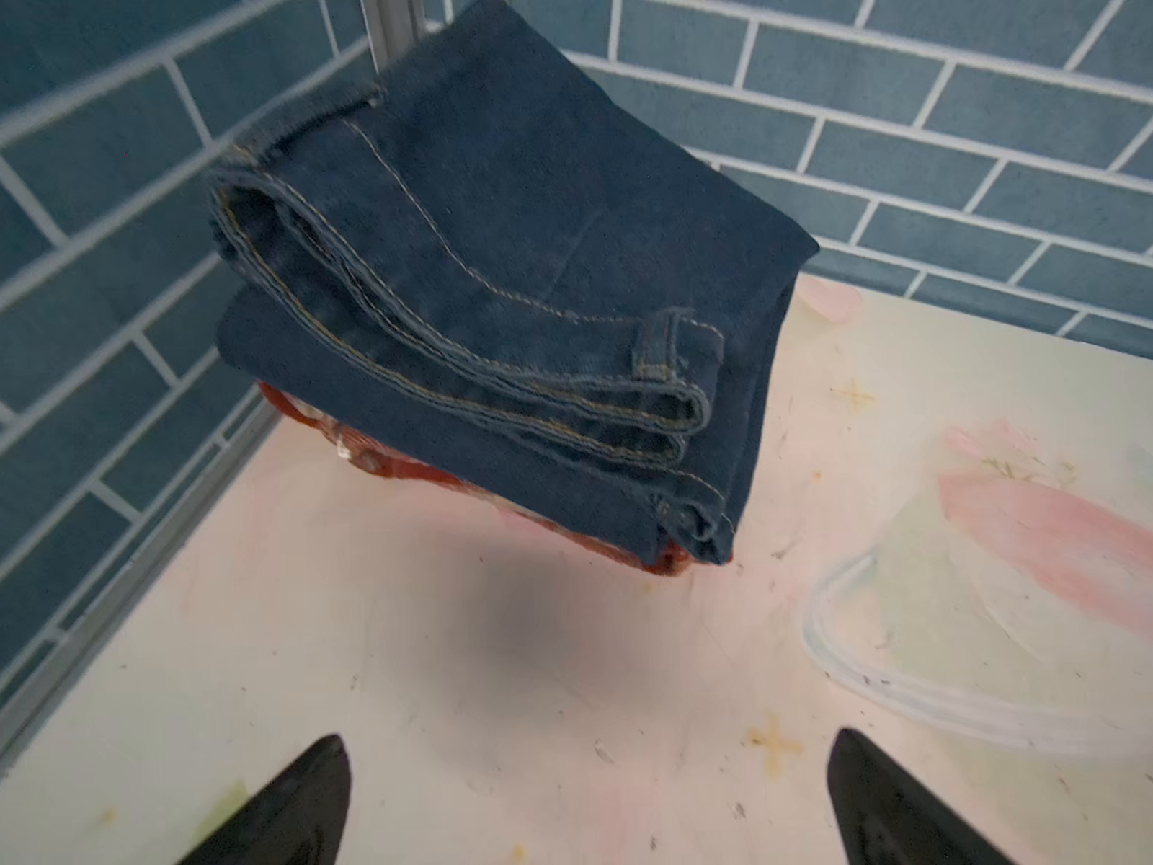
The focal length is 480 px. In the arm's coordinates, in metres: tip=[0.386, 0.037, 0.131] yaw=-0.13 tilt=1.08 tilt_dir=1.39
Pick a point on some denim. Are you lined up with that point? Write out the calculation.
Denim: at (519, 290)
Where the gripper would land if lowered vertically: (550, 796)
Gap right in the image ~ -0.023 m
Gap up in the image ~ 0.141 m
Image right, in the arm's axes = (cos(yaw), sin(yaw)) = (cos(-0.13), sin(-0.13)) = (0.992, -0.130)
Image up, in the arm's axes = (-sin(yaw), cos(yaw)) = (0.130, 0.992)
Move = gap right * image right + gap up * image up = -0.023 * (0.992, -0.130) + 0.141 * (0.130, 0.992) = (-0.004, 0.143) m
Goal = tip + move = (0.386, 0.037) + (-0.004, 0.143) = (0.382, 0.180) m
Distance to move = sqrt((-0.004)**2 + 0.143**2) = 0.143 m
Lined up (within 0.02 m)? 0.143 >= 0.02, so no
